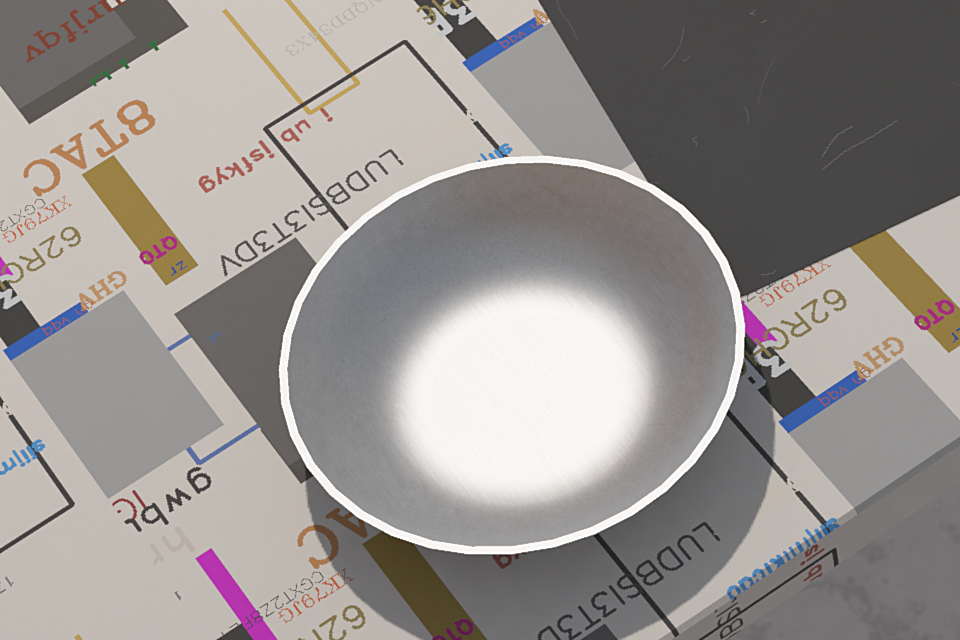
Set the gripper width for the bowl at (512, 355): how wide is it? Maybe 17 centimetres.
